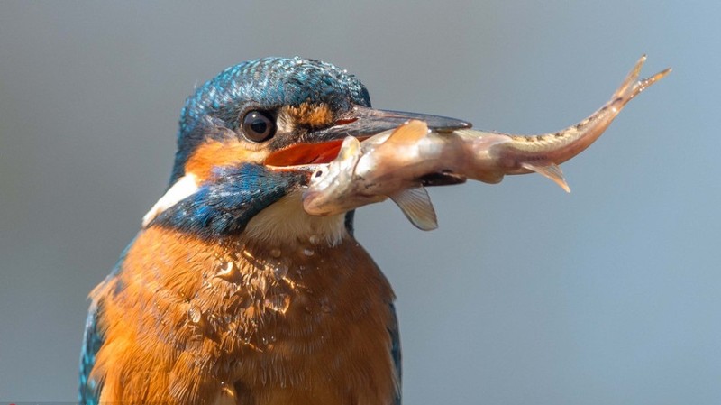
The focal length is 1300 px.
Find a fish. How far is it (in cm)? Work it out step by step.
Pixel: (451, 161)
Edge pixels: (302, 196), (670, 71)
Apparent size = sqrt((670 - 302)^2 + (196 - 71)^2) = 389 px
Real size: about 8.2 cm
Distance = focal length * real size / apparent size = 1300 * 8.2 / 389 = 27.4 cm
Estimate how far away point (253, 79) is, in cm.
33.2
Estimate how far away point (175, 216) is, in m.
0.340
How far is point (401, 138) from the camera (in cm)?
27.6
